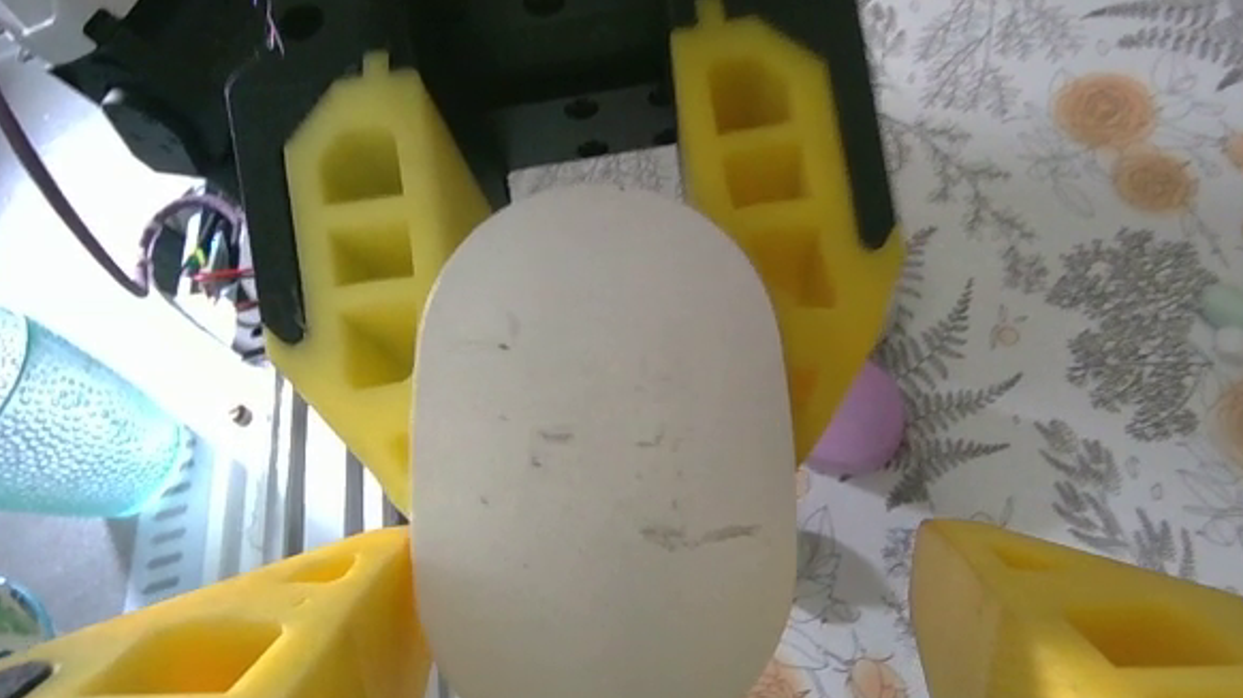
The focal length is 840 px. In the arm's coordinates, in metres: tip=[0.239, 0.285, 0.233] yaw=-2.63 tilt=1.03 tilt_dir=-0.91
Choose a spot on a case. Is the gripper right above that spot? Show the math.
Case: at (607, 462)
Spot straight below the gripper: (676, 564)
Error right in the picture ~ -0.002 m
Error up in the picture ~ 0.006 m
Picture right, in the arm's axes = (cos(yaw), sin(yaw)) = (cos(-2.63), sin(-2.63)) = (-0.872, -0.490)
Picture up, in the arm's axes = (-sin(yaw), cos(yaw)) = (0.490, -0.872)
Move = error right * picture right + error up * picture up = -0.002 * (-0.872, -0.490) + 0.006 * (0.490, -0.872) = (0.005, -0.004) m
New position = tip + move = (0.239, 0.285) + (0.005, -0.004) = (0.244, 0.281) m
Length of the move = sqrt(0.005**2 + (-0.004)**2) = 0.006 m
Lined up (within 0.02 m)? 0.006 < 0.02, so yes
